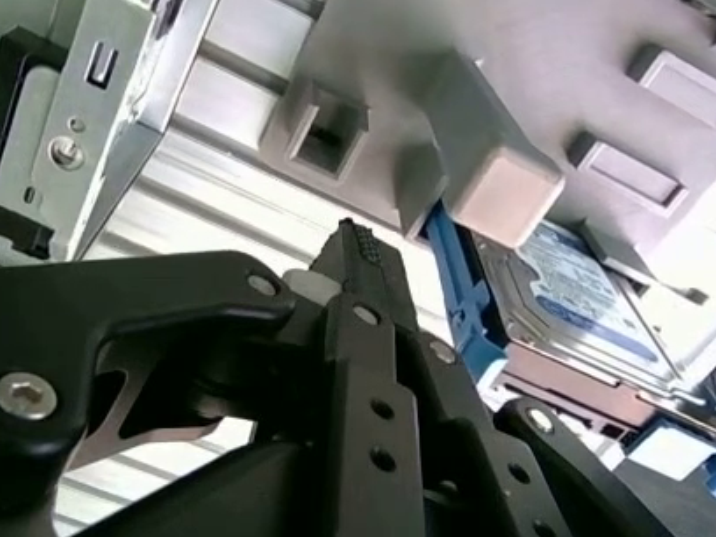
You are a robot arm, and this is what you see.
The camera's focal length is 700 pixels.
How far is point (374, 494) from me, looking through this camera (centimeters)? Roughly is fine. Close to 8 centimeters.
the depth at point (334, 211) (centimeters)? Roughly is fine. That's 38 centimeters.
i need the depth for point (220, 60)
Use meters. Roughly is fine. 0.34 meters, roughly.
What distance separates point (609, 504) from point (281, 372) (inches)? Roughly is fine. It's about 2 inches.
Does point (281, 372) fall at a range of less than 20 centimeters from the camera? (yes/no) Yes
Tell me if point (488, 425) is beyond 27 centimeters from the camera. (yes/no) No
